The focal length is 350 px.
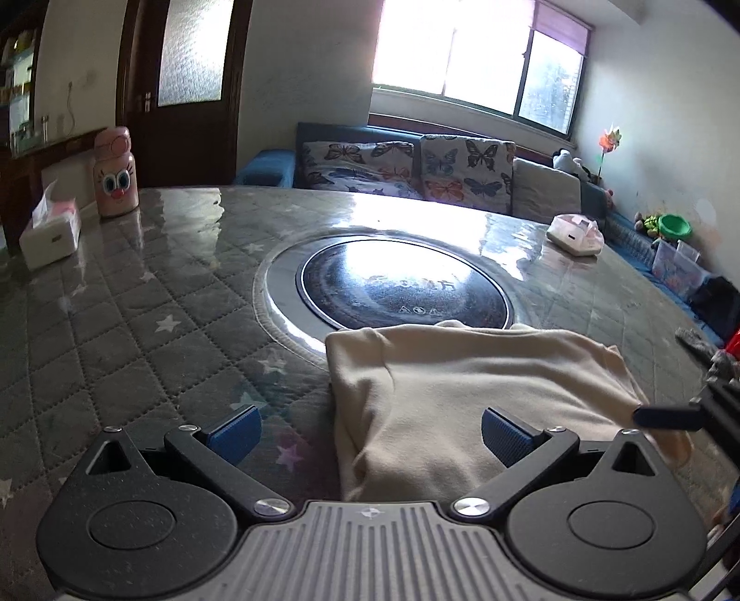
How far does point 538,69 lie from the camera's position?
85.69 inches

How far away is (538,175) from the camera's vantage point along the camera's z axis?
1.86 m

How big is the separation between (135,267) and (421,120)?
2.49 m

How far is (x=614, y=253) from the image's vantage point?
66.7 centimetres

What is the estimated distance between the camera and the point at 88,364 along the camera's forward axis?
199mm

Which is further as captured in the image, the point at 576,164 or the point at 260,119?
the point at 576,164

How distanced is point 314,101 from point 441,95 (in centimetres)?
123.0

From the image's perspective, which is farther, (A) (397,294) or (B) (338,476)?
(A) (397,294)

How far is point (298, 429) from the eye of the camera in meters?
0.20

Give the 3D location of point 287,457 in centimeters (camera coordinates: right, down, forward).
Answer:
(-4.8, 7.5, 18.1)

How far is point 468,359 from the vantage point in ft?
0.82

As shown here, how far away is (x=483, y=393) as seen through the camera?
0.712 ft

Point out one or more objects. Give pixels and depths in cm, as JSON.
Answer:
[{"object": "quilted table", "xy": [115, 315], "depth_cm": 25.0}, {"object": "dark round inset", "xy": [397, 287], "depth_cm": 36.3}]

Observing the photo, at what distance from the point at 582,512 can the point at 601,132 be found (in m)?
3.35

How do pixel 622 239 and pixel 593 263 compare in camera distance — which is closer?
pixel 593 263

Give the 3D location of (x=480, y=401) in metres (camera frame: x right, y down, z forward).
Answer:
(0.069, 0.049, 0.210)

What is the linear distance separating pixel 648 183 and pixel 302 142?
2.44 m

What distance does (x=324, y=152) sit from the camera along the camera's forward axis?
1643mm
